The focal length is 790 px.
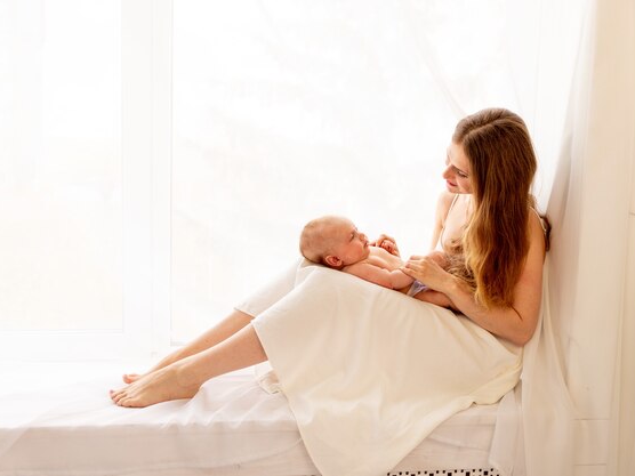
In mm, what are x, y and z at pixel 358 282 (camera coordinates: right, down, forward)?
(107, 118, 2094)

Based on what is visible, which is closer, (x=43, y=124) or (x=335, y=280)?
(x=335, y=280)

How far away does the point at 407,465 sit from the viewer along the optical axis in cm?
193

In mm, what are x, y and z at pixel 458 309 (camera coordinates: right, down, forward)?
(387, 197, 2169)

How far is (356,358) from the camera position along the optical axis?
2.03m

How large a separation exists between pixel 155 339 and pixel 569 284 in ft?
4.50

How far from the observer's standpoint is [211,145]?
8.53 ft

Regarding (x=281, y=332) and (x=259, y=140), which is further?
(x=259, y=140)

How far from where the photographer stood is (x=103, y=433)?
187 centimetres

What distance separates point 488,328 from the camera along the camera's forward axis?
210 cm

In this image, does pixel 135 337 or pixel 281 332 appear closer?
pixel 281 332

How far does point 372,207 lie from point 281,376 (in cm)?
84

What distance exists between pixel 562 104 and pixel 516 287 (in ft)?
1.73

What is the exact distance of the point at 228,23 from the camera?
8.40ft

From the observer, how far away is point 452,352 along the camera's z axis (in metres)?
2.06

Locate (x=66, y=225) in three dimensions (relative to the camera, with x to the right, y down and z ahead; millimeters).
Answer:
(-835, -42, 2630)

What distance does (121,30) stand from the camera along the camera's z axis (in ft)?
8.38

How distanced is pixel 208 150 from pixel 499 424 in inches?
50.3

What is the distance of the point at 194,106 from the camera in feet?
8.47

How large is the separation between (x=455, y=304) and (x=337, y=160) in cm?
74

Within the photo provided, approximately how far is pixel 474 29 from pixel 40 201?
153 cm
